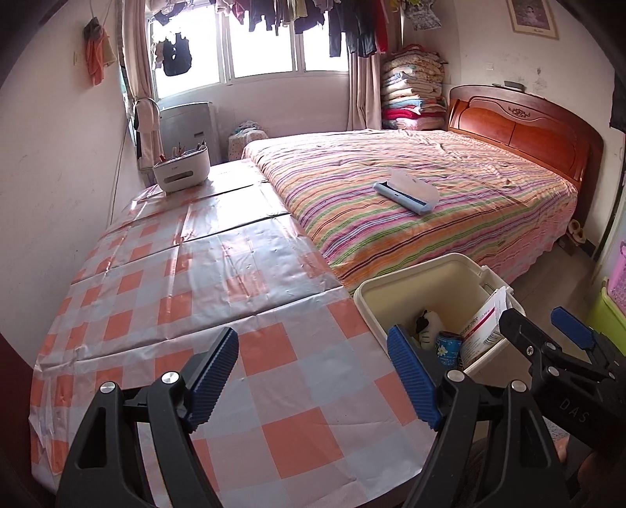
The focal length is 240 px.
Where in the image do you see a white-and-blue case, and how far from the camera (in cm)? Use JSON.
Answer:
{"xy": [407, 191], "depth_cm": 49.7}

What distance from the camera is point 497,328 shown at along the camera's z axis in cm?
22.6

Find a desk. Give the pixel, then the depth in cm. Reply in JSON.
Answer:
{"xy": [196, 281], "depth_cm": 34.3}

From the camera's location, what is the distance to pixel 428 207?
440mm

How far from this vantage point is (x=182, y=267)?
0.38 m

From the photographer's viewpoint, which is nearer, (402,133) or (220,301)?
(220,301)

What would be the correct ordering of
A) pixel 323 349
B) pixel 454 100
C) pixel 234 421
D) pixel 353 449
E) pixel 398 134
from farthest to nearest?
1. pixel 454 100
2. pixel 398 134
3. pixel 323 349
4. pixel 234 421
5. pixel 353 449

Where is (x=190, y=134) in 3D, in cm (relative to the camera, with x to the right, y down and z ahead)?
(-105.3, -113.2, 165.0)

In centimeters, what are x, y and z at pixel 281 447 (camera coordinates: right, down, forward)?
(-2.7, 15.6, 16.1)

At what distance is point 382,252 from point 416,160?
0.65m

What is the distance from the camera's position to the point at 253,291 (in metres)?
0.32

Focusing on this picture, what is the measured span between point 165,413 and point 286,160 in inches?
37.03

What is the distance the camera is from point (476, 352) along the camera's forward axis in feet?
0.86

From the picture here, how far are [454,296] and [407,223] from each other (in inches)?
6.37

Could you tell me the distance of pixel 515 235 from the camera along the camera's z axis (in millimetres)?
556

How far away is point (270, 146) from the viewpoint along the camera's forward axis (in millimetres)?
1150

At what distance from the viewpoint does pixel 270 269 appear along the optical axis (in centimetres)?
35.4

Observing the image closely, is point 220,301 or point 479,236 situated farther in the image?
point 479,236

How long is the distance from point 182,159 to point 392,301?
0.76 metres
